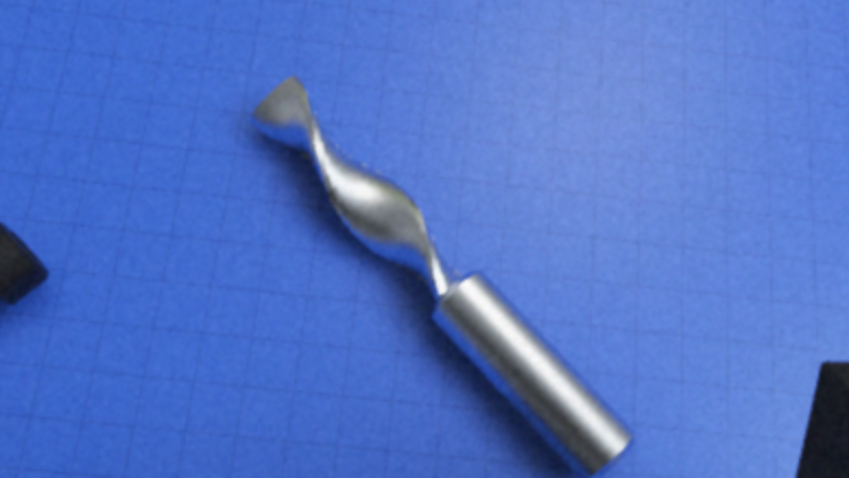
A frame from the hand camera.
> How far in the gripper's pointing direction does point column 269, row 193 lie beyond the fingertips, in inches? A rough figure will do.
2
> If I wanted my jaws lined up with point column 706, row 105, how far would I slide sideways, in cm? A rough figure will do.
right by 6
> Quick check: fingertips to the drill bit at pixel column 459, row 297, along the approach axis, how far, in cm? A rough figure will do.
4
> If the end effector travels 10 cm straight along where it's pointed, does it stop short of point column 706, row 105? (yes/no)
no
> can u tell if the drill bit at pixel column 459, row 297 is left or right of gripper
right
